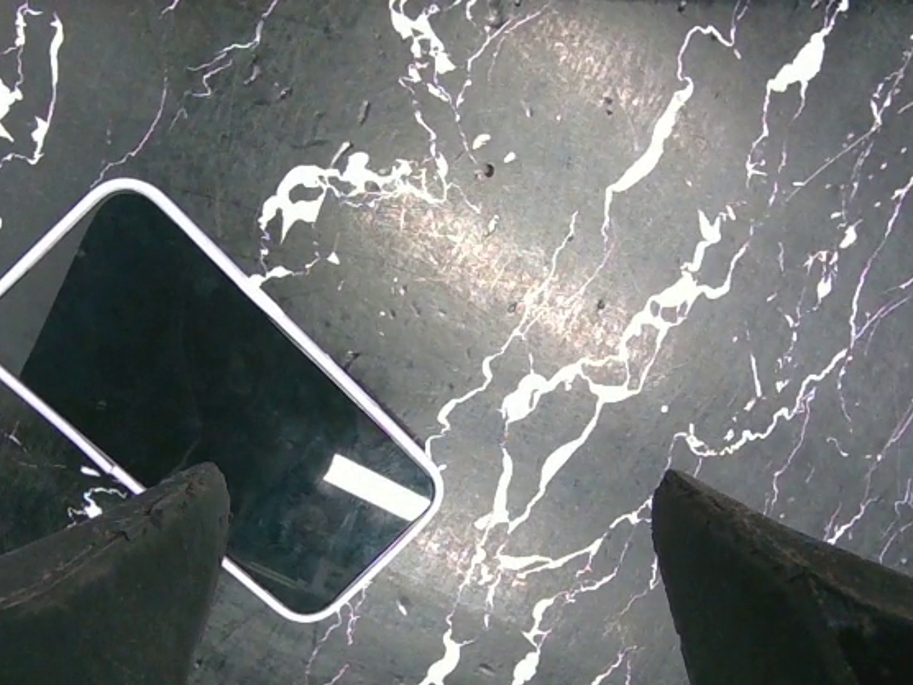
[request] Left or right of the gripper: the phone seen at (125, 327)?
[reply] left
[request] Suppose you drive the end effector forward by 7 inches. Would you still come up short of the phone seen at (125, 327)?
[reply] no
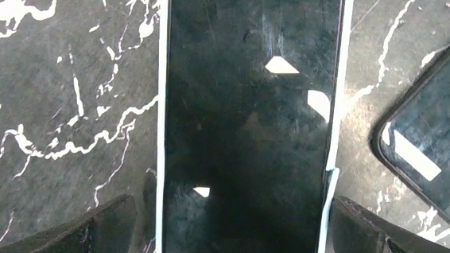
[request] Left or right of the gripper: the black phone seen at (254, 51)?
[reply] right
[request] Suppose you drive the end effector forward by 4 inches. Would you still come up short of the black phone seen at (254, 51)?
[reply] no
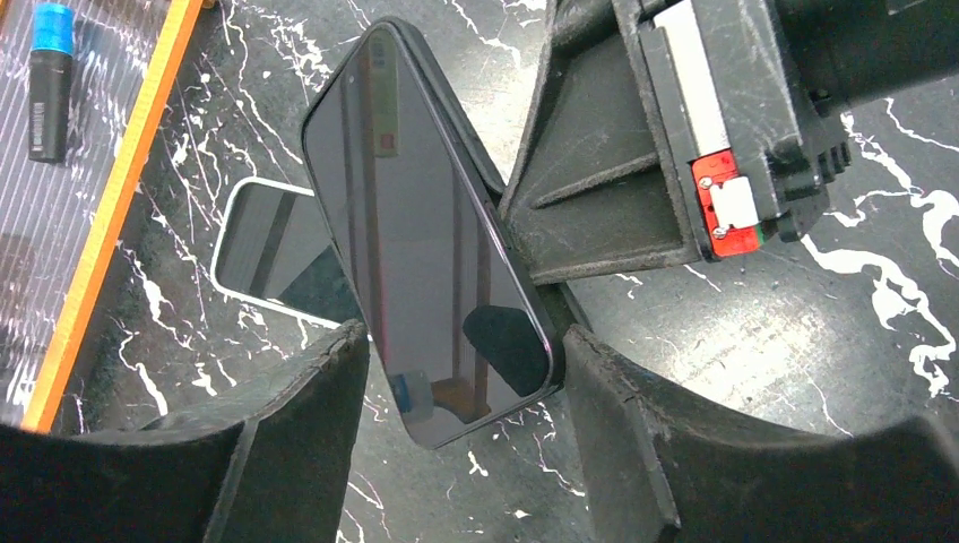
[request] Left or right of the gripper: the black phone seen at (397, 161)?
[reply] left
[request] Suppose you drive the end effector forward by 4.7 inches. Would you still come up short of the black phone seen at (397, 161)?
[reply] no
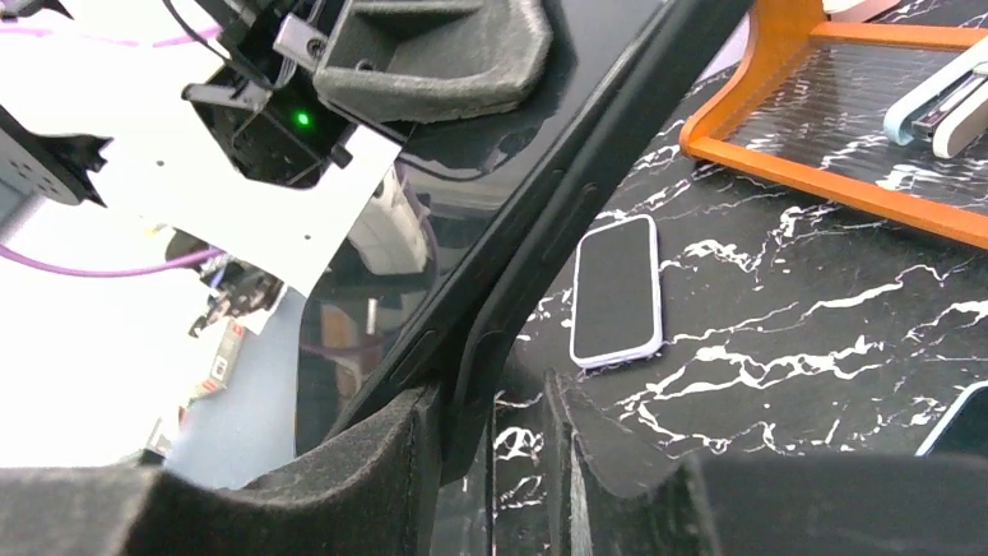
[request] Left or right of the gripper: the black phone seen at (617, 328)?
[reply] right
[request] Suppose you drive the end effector forward by 10 inches. Would you still come up short of the black phone seen at (617, 328)?
[reply] no
